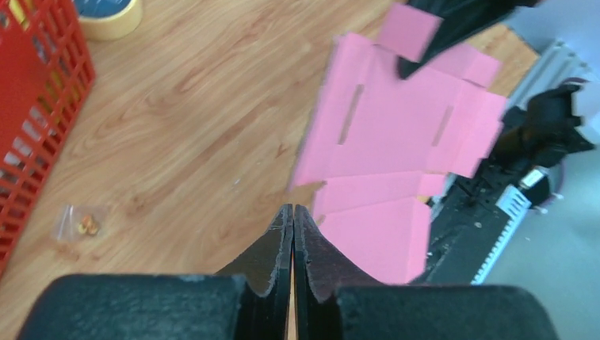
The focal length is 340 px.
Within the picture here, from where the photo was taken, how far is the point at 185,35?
0.49 m

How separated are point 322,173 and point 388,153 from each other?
0.06m

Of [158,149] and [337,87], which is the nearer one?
[337,87]

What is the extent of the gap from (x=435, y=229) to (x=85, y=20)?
0.55 metres

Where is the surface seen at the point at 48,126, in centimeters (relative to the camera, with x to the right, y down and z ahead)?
(-26.4, -4.6, 35.3)

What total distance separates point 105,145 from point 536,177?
649 mm

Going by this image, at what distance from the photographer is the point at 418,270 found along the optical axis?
304mm

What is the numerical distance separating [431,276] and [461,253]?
0.202 feet

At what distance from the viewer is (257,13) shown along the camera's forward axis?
531 mm

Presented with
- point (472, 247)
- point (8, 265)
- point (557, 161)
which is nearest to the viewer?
point (8, 265)

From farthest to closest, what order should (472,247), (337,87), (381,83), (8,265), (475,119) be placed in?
1. (472,247)
2. (8,265)
3. (475,119)
4. (381,83)
5. (337,87)

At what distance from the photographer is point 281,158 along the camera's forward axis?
47.5 centimetres

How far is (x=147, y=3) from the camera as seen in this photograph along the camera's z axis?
1.616ft

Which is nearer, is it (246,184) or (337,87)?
(337,87)

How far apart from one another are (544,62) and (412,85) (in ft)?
1.98

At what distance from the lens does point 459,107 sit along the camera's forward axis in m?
0.27

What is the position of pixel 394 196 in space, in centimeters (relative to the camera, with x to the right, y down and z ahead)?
(7.3, 2.1, 26.7)

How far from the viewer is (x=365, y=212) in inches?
9.80

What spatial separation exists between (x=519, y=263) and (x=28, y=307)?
63.9cm

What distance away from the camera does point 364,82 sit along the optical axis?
0.18m

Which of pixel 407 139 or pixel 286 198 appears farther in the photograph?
pixel 286 198

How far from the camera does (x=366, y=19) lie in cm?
57.8

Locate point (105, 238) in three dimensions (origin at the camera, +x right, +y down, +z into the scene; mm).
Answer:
(-229, 80, 396)
